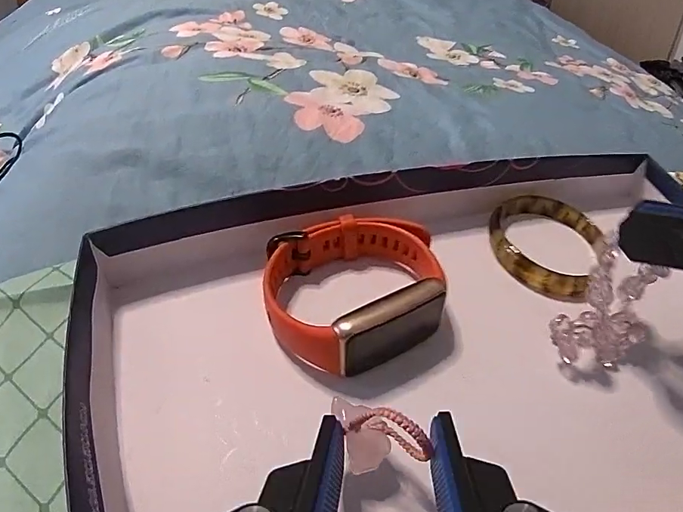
Quick one: is the orange watch under 6 inches wide? Yes or no?
=> yes
How far does the orange watch lie from the point of view of this shot, in inches? Roughly is fine. Number only.
=> 6
